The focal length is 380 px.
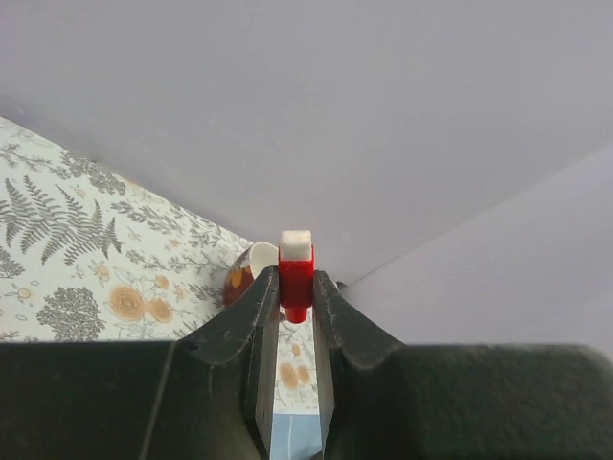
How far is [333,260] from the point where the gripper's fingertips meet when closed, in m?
0.657

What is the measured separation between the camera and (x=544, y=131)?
0.621m

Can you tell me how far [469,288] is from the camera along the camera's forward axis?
728mm

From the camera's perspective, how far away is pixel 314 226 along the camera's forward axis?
0.693 meters

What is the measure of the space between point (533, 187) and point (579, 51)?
280mm

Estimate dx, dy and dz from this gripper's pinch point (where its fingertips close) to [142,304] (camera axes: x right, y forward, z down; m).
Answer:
(-0.171, 0.263, 0.060)

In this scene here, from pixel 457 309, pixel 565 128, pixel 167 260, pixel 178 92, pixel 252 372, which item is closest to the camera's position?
pixel 252 372

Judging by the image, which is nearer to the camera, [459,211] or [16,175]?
[16,175]

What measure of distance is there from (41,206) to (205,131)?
0.205 meters

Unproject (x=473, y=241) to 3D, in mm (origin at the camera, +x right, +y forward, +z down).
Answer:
(354, 759, 17)

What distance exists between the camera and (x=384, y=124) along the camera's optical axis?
0.538 metres

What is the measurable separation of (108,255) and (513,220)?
0.705m

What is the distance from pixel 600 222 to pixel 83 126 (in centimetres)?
80.5

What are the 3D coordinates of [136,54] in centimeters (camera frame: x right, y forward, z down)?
(-17.1, 39.1, -18.8)

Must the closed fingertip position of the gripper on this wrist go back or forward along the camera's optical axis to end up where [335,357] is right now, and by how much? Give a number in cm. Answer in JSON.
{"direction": "back", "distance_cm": 8.2}

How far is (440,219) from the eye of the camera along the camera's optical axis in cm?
76.5

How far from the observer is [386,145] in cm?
57.2

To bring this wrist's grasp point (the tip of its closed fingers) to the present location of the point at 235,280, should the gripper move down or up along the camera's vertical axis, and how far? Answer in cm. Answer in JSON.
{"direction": "down", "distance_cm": 4.2}

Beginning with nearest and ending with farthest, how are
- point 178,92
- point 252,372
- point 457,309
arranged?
1. point 252,372
2. point 178,92
3. point 457,309

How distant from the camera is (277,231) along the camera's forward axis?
2.233ft

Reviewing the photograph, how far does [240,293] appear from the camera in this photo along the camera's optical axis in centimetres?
47.7

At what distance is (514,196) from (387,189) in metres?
0.291

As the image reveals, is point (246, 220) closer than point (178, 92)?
No

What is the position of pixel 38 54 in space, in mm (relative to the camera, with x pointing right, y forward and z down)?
(-260, 371, -179)

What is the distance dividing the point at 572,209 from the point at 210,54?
2.184ft

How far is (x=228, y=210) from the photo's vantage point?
1.992 feet

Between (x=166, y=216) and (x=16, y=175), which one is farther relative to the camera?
(x=166, y=216)
